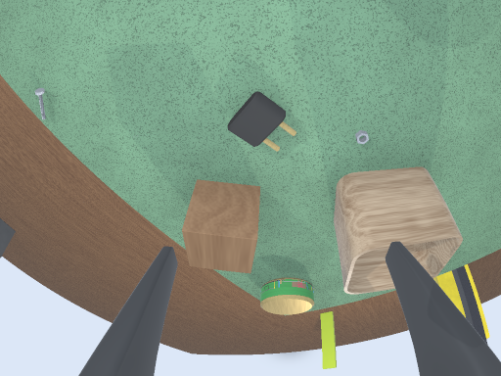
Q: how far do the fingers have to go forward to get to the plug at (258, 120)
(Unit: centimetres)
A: Around 10.6 cm to go.
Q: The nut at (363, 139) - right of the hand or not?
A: Yes
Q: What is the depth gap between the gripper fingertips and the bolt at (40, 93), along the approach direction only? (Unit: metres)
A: 0.111 m along the approach axis.
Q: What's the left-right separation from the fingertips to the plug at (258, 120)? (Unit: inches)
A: My estimate is 0.4 in to the left.
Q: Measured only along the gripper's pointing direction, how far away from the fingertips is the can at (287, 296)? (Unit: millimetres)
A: Something like 149 mm.
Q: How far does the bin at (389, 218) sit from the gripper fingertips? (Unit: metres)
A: I'd put it at 0.123 m.
